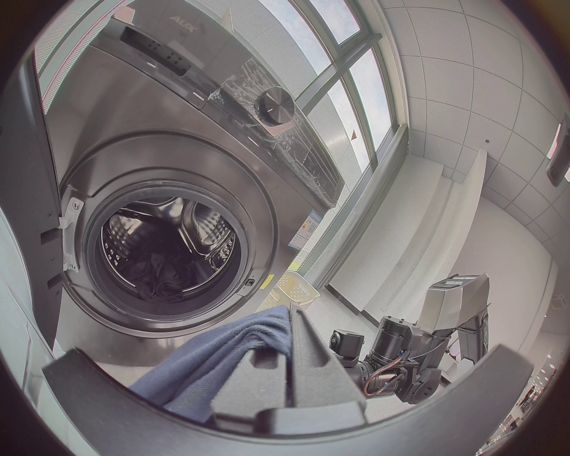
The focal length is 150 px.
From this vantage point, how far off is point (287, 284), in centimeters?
107.1 cm
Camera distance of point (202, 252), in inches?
22.3 in
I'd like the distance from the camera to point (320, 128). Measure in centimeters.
112.7 cm
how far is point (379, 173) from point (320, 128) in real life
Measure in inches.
46.1 in
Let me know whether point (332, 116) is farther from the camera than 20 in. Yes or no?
yes
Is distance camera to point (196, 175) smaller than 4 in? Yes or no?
no
